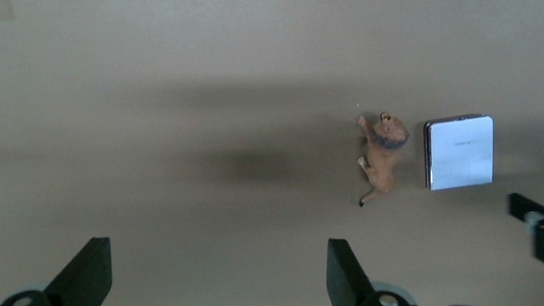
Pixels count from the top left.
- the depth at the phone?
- 433 mm
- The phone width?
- 81 mm
